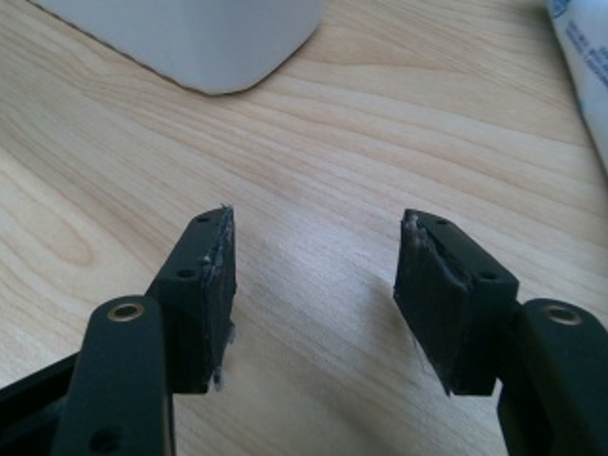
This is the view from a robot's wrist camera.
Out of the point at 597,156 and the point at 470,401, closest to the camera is the point at 470,401.
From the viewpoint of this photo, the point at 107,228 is 12 cm away.
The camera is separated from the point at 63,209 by 12 cm.
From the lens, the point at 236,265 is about 12 cm away.
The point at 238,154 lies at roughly 14 cm from the camera.
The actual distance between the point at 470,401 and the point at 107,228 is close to 11 cm.
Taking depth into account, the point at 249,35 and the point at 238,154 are 4 cm apart.
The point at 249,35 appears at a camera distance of 13 cm.
